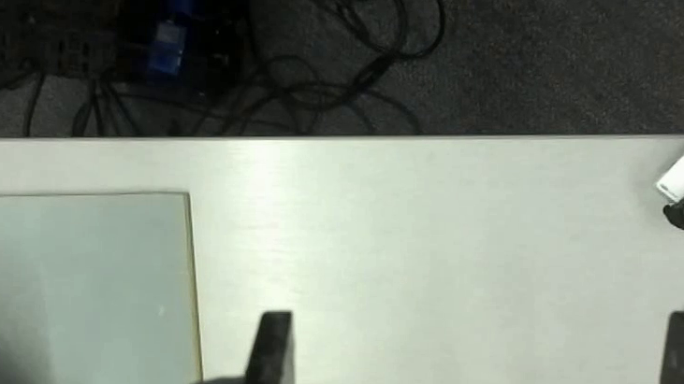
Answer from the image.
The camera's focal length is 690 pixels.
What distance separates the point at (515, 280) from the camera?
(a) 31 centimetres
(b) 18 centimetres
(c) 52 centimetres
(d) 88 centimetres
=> (c) 52 centimetres
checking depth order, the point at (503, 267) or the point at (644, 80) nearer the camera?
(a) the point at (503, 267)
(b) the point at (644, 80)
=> (a) the point at (503, 267)
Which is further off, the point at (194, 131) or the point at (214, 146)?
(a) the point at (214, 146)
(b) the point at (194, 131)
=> (b) the point at (194, 131)
